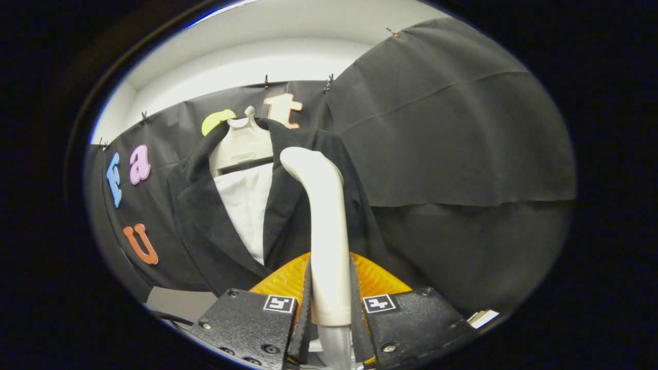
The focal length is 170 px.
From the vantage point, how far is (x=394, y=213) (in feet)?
2.047

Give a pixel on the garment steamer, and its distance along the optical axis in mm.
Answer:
(324, 226), 120 mm

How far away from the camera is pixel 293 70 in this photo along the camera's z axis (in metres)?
0.727

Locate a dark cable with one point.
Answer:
(164, 316)

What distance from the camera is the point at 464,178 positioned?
0.338m

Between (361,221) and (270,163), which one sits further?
(361,221)

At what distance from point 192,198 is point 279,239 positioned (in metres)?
0.176

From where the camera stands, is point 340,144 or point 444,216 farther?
point 444,216

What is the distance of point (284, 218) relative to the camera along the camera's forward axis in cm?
25.0

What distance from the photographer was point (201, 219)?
20.0 cm

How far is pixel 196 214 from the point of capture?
0.649ft

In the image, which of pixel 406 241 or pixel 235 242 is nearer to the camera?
pixel 235 242

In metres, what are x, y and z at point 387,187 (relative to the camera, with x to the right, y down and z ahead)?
(0.200, -0.003, 0.597)

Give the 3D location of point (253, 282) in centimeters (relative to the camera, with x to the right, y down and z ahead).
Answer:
(-15.2, 20.4, 23.4)

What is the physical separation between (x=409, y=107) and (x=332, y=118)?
0.520 meters

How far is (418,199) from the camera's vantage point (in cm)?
49.5

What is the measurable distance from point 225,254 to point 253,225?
0.088 metres

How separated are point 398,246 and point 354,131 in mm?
618

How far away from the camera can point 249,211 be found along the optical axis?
25.5 cm

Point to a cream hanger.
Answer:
(241, 144)

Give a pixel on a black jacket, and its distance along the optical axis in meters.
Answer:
(205, 226), 0.201 meters
